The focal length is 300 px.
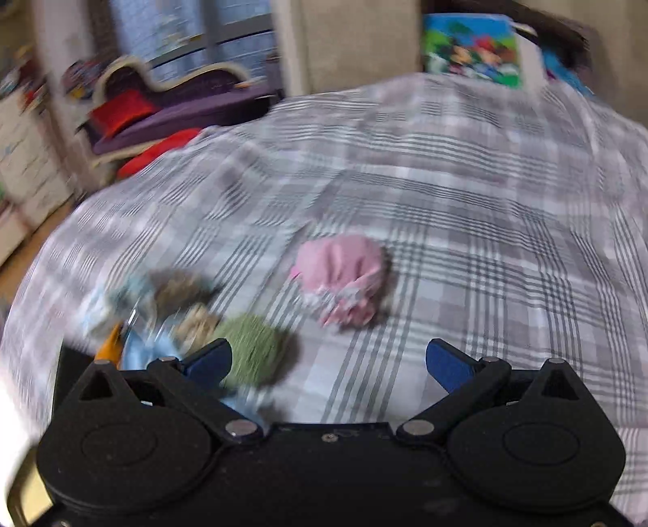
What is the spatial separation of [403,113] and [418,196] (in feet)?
0.670

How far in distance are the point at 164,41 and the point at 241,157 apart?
6.805ft

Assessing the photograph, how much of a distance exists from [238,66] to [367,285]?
1.858 m

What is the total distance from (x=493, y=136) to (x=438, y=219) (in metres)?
0.219

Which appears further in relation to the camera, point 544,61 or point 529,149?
point 544,61

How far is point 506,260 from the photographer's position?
30.1cm

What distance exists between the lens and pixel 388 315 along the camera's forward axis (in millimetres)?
268

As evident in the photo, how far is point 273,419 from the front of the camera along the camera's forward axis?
0.217m

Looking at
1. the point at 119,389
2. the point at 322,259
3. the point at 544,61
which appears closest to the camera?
the point at 119,389

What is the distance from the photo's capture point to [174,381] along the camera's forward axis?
0.072 meters

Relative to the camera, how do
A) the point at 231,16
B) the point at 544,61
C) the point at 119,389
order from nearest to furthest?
the point at 119,389 < the point at 544,61 < the point at 231,16

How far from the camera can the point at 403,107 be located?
516mm

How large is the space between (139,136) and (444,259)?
69.29 inches

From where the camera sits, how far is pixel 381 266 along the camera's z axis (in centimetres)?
26.7

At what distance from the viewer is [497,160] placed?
0.427 m

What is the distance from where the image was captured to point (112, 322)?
0.310m

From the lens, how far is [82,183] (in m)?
1.704

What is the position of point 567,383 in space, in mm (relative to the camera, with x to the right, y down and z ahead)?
(69, 34, 65)

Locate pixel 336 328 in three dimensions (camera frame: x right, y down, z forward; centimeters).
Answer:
(0.4, 5.3, 26.7)

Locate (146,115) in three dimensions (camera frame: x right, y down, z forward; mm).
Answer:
(-1225, -1007, 1536)

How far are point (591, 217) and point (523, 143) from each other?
0.170m

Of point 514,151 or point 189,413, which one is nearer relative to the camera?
point 189,413

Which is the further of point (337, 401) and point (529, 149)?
point (529, 149)
